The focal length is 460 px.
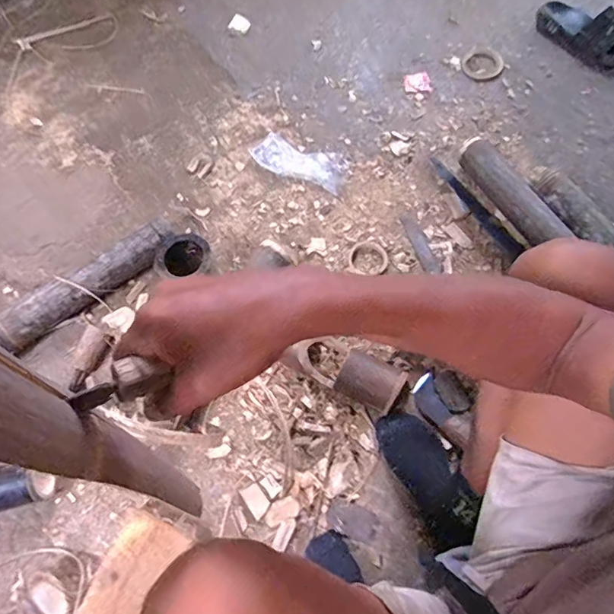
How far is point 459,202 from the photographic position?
905 mm

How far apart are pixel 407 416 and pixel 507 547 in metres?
0.286

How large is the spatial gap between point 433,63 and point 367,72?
15.3 cm

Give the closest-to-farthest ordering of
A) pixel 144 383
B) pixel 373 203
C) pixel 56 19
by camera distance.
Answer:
pixel 144 383 < pixel 373 203 < pixel 56 19

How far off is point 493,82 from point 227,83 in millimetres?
607

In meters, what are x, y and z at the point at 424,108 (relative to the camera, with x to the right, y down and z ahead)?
(0.261, -0.437, 1.006)

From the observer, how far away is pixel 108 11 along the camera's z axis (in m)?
1.221

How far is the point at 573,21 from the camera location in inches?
39.53

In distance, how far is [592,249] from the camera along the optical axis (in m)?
0.444

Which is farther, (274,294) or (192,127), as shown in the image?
(192,127)

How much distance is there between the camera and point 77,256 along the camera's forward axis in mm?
949

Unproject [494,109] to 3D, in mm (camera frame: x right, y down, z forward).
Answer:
(411, -432, 994)

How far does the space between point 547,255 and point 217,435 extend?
22.49 inches

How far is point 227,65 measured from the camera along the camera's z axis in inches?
43.42

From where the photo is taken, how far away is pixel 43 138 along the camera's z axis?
1065mm

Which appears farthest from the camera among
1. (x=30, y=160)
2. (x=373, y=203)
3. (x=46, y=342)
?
(x=30, y=160)

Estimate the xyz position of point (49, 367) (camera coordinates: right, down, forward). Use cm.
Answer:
(-46.9, 11.2, 85.7)

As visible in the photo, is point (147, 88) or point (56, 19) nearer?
point (147, 88)

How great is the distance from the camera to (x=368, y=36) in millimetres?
1108

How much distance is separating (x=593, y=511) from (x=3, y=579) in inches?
32.14

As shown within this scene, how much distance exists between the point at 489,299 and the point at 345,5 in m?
1.142

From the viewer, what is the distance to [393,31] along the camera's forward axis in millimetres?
1105

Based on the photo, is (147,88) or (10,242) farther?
(147,88)
